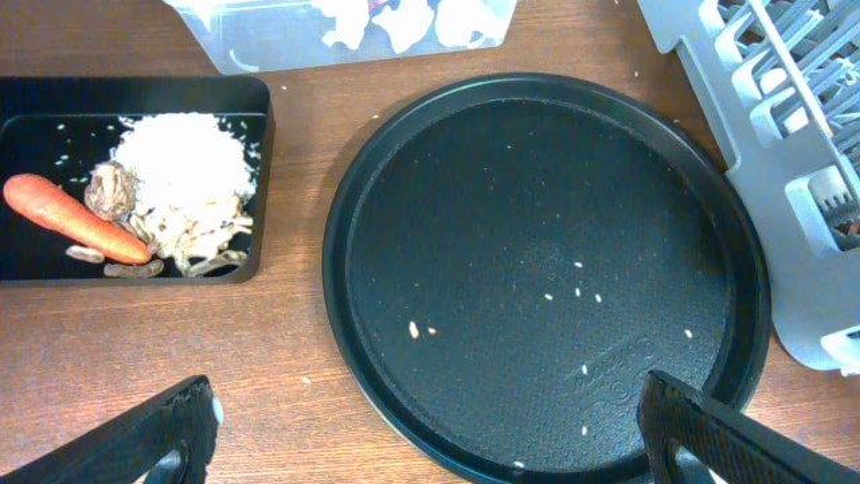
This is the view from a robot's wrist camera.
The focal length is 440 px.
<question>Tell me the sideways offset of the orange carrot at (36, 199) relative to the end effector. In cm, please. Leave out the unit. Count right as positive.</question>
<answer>-31.2</answer>
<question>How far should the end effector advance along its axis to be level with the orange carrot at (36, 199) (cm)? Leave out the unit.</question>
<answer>24.9</answer>
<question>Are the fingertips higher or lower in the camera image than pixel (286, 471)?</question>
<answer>higher</answer>
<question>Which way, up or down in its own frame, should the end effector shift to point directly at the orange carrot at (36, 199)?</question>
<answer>down</answer>
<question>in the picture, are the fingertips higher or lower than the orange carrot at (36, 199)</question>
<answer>lower</answer>
